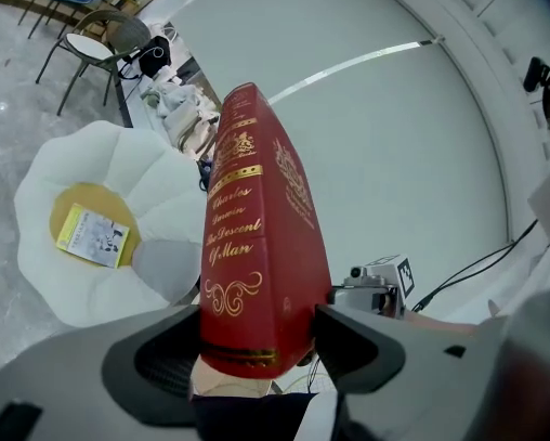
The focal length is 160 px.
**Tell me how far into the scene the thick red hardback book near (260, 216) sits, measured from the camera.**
about 7.9 centimeters

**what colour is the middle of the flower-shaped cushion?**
Mustard yellow

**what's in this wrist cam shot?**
A gripper is holding up a thick book with gold lettering, with a flower-shaped cushion, a chair and some piled items on the floor behind it.

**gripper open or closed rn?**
Closed on a book

